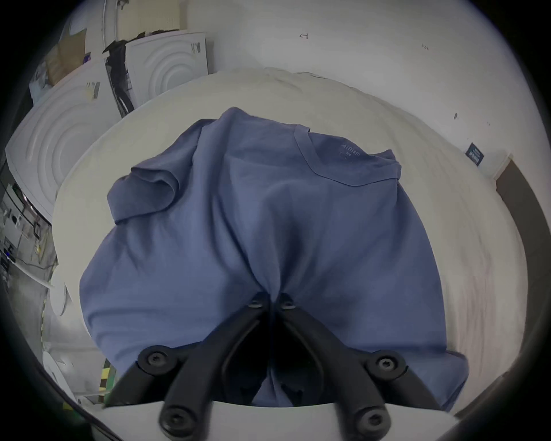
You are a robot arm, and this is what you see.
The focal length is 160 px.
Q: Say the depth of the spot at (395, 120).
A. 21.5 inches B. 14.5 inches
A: B
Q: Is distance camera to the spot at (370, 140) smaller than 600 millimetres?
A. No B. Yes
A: B
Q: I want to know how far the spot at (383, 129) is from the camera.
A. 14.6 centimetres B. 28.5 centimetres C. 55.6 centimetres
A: B
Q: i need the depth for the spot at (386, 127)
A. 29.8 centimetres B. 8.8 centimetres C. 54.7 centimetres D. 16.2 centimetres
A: A
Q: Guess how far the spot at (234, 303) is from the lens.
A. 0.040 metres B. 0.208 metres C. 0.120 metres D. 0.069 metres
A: C
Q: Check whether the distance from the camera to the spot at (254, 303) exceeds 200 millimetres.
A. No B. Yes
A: A
